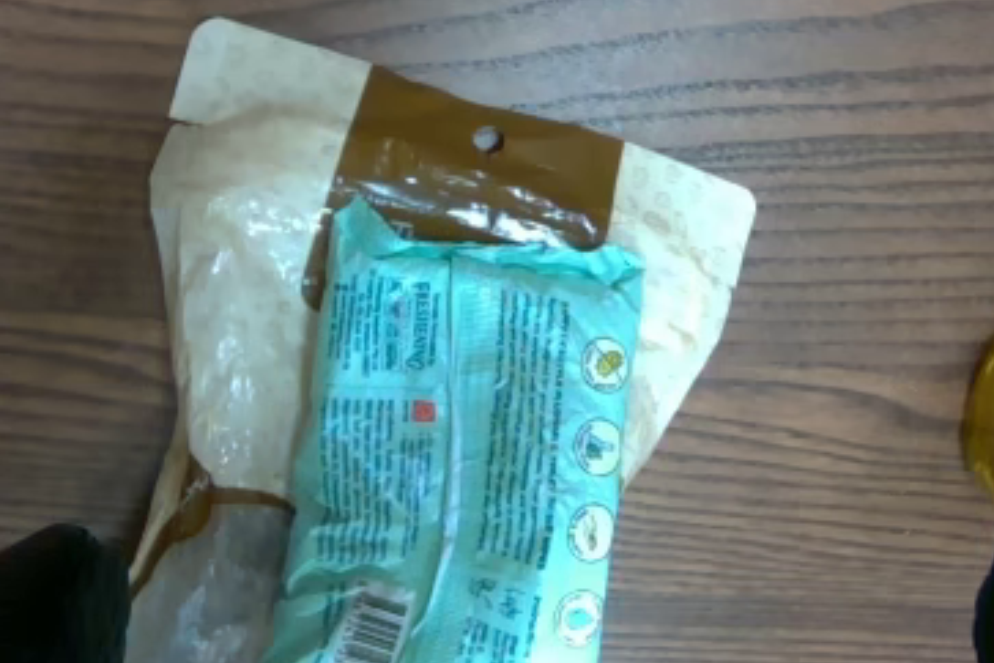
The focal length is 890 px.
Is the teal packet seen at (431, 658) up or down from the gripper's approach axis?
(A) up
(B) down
(B)
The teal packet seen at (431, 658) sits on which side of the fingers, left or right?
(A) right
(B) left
(B)
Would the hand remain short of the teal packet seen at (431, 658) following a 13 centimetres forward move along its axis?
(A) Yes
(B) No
(B)
